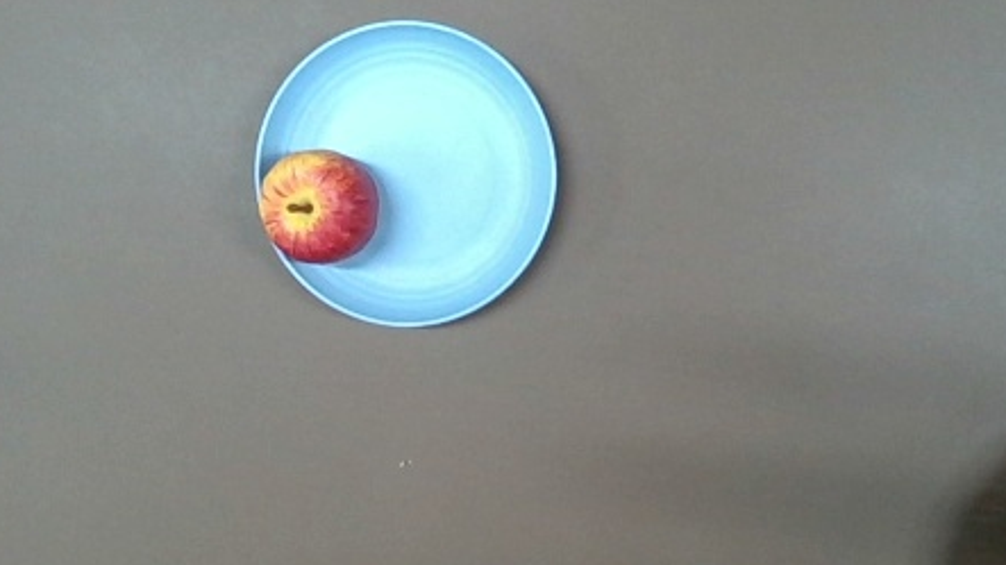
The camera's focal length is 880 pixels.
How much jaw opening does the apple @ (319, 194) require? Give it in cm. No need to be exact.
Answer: 7 cm.
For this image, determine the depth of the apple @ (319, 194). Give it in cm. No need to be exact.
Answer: 55 cm.
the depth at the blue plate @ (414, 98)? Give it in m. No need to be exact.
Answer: 0.58 m.
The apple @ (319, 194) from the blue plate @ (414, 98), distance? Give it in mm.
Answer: 96 mm.
